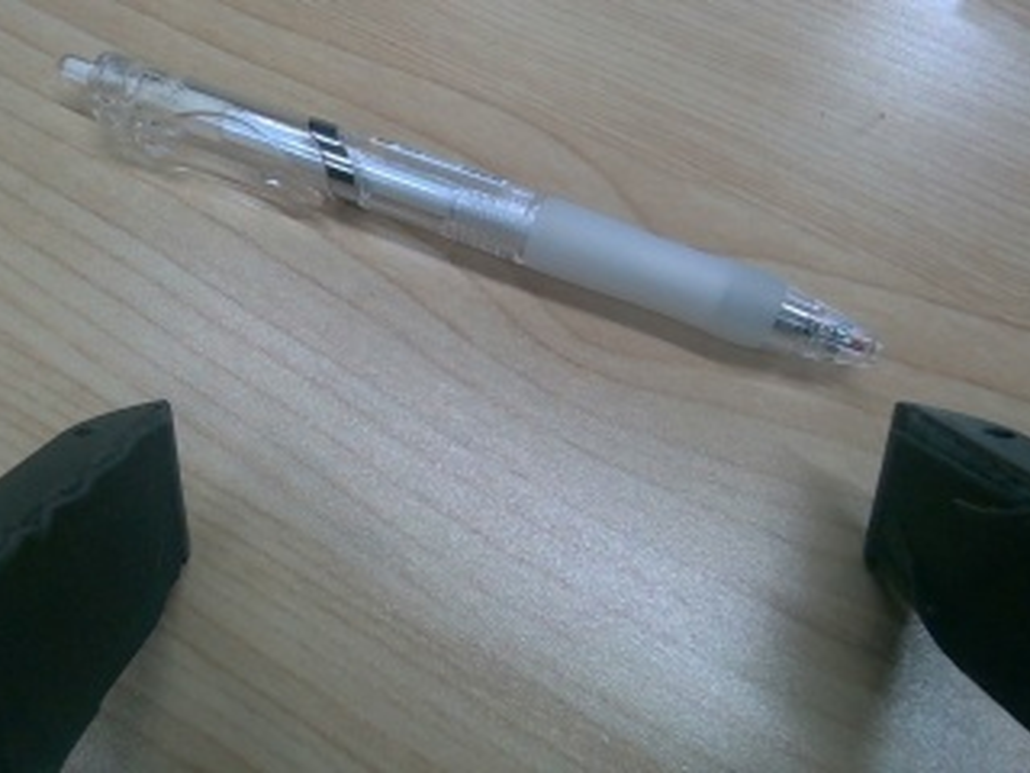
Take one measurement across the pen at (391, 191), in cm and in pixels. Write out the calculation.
Actual size ≈ 15.3 cm
Edge pixels: (65, 89), (876, 344)
Size in the image = √((876 − 65)² + (344 − 89)²) = 850 px
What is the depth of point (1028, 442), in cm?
7.3
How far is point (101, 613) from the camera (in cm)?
6.8
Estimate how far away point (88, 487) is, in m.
0.065
